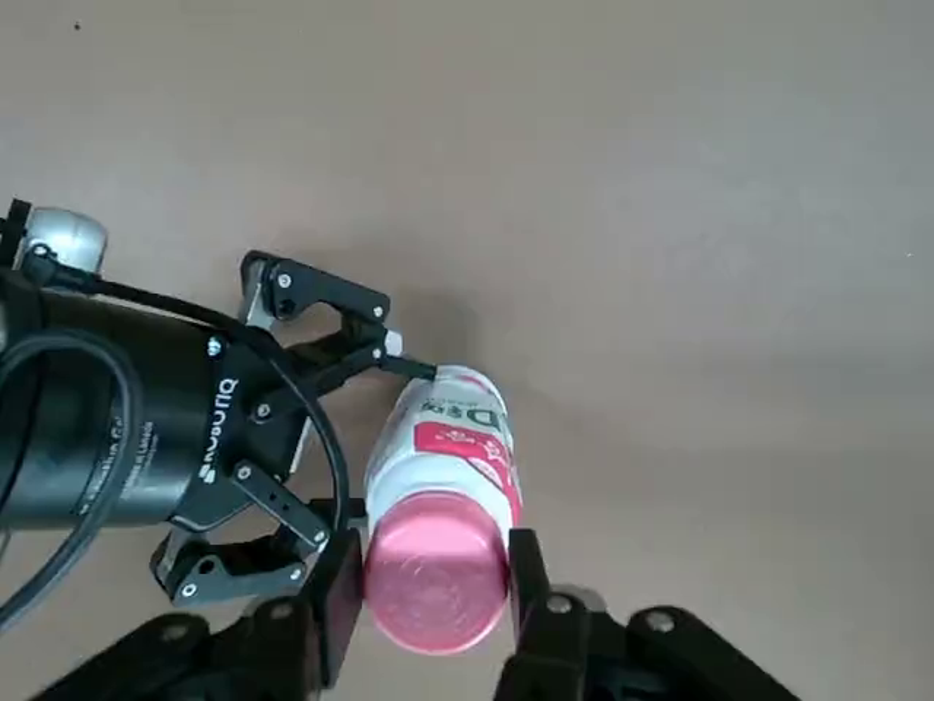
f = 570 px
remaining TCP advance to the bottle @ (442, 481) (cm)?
1.1 cm
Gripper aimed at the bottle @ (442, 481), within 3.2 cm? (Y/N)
Y
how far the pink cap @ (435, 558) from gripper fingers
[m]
0.012 m
